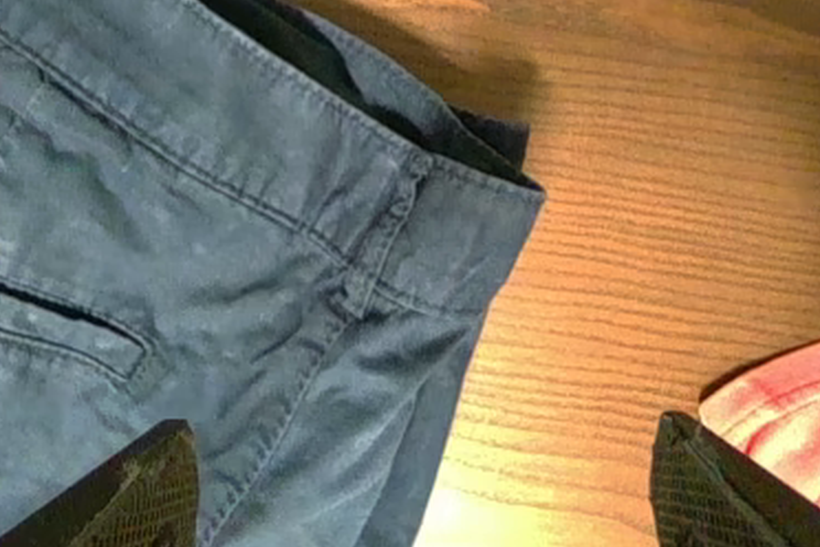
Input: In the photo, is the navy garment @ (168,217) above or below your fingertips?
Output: above
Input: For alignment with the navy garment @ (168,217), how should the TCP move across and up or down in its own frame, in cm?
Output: left by 8.3, down by 2.7
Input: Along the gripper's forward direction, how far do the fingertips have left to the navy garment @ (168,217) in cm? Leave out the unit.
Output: 14.0
